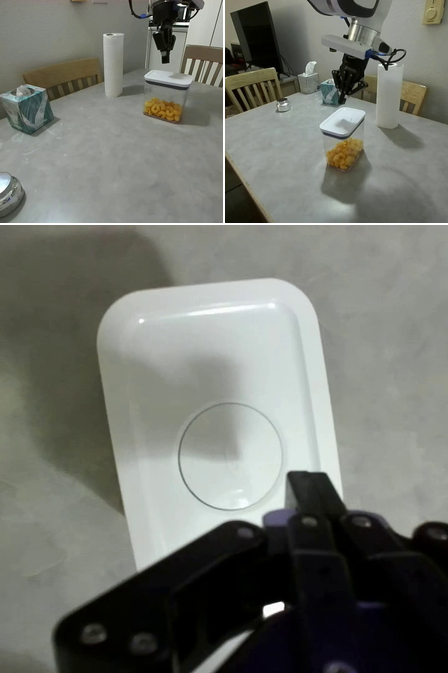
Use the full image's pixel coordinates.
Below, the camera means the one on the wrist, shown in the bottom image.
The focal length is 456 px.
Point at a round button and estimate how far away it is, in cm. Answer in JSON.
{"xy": [229, 455], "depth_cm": 21.2}
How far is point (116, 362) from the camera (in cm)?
19.6
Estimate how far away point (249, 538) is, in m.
0.117
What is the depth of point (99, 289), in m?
0.346
